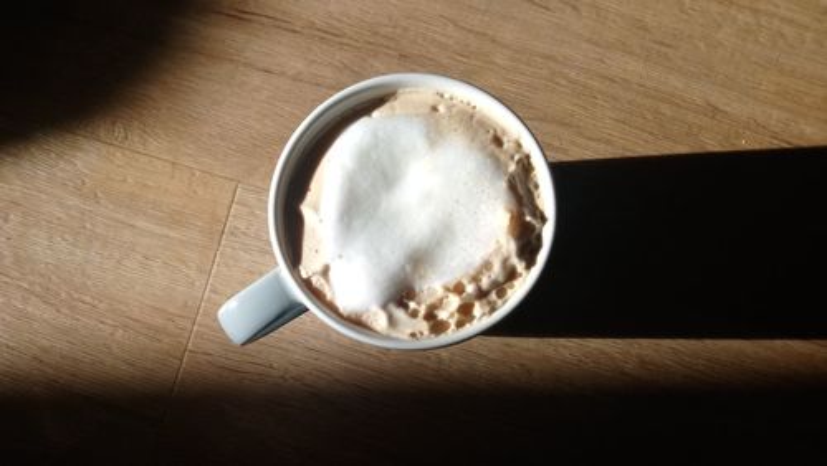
est. distance the mug handle @ column 260, row 309 to the cup rim @ column 394, row 86 (cm) = 8.4
est. distance the white ceramic mug @ column 288, row 281 to the coffee @ column 419, row 218 (cm) = 4.7
the mug handle width (cm) = 1.6
